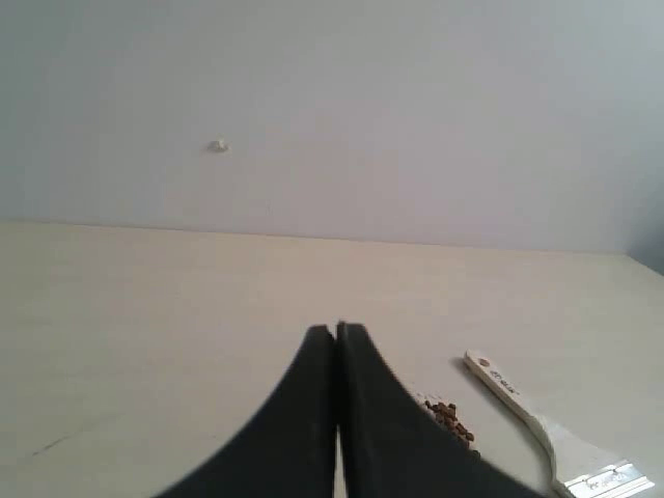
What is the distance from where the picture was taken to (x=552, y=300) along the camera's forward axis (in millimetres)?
767

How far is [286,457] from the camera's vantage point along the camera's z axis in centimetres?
6.8

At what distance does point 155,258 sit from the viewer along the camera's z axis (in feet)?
2.034

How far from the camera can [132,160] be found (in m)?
0.647

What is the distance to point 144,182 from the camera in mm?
664

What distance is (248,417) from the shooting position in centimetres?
41.2

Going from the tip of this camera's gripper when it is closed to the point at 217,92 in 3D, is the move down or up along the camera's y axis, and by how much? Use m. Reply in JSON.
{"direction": "up", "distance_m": 0.199}

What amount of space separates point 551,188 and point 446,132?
25.7cm

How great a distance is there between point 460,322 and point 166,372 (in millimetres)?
359

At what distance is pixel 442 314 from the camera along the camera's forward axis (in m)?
0.644

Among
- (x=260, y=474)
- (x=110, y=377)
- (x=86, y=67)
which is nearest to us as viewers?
(x=260, y=474)

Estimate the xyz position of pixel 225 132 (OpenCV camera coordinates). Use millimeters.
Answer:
(-137, -123, 669)

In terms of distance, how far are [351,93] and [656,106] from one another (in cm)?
57.4

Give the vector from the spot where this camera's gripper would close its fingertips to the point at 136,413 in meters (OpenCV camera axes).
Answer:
(-0.149, 0.111, 0.273)

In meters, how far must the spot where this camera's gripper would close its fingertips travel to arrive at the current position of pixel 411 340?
0.471

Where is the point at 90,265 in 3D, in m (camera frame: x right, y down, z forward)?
(-0.268, 0.044, 0.576)

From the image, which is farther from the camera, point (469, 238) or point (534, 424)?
point (469, 238)

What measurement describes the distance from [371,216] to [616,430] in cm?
42.7

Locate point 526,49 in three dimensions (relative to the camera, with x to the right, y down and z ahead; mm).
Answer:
(290, -261, 762)

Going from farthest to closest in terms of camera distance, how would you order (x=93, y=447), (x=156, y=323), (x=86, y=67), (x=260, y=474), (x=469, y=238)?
1. (x=469, y=238)
2. (x=86, y=67)
3. (x=156, y=323)
4. (x=93, y=447)
5. (x=260, y=474)

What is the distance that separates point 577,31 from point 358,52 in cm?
35.5

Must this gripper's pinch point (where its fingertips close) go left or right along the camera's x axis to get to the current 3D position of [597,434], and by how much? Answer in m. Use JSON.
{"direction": "right", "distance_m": 0.249}

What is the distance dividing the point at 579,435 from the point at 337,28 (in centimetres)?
53.2

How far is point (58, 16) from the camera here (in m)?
0.558

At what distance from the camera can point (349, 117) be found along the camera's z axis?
71.8 centimetres

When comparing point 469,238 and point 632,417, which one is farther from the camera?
point 469,238

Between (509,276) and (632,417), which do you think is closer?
(632,417)
